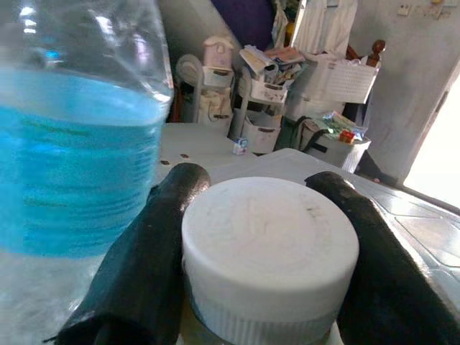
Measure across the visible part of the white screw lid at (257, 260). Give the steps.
Physical size ≈ 3.4 cm
Opposite edges: (182, 260), (356, 260)
Size in the image = 356 - 182 = 174 px
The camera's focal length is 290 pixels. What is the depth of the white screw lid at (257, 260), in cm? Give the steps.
Distance from the camera = focal length × physical size / size in the image = 290 × 3.4 / 174 = 5.7 cm
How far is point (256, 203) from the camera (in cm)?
6.4
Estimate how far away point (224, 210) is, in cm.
6.2
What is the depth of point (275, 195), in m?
0.068
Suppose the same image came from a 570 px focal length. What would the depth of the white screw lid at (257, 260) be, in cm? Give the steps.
Distance from the camera = focal length × physical size / size in the image = 570 × 3.4 / 174 = 11.1 cm
